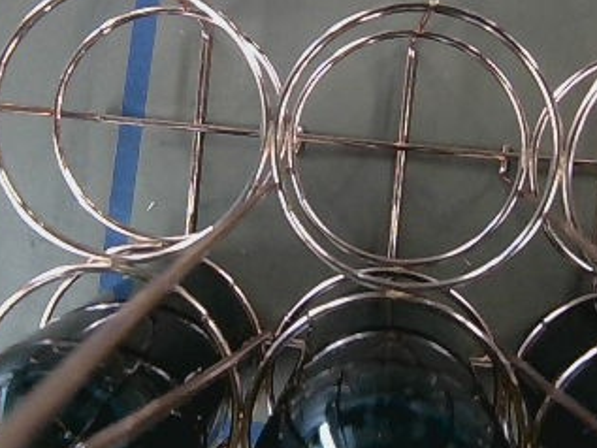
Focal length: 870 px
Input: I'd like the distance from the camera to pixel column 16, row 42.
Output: Roughly 36.7 cm.
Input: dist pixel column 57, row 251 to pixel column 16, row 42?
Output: Roughly 9.2 cm.
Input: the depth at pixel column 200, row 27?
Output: Roughly 37.2 cm.
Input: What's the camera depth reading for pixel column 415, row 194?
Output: Roughly 37.1 cm.
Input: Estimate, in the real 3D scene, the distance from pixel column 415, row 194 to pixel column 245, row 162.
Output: Roughly 7.4 cm.
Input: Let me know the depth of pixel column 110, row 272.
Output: Roughly 37.9 cm.
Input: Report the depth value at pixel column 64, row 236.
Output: Roughly 38.7 cm.
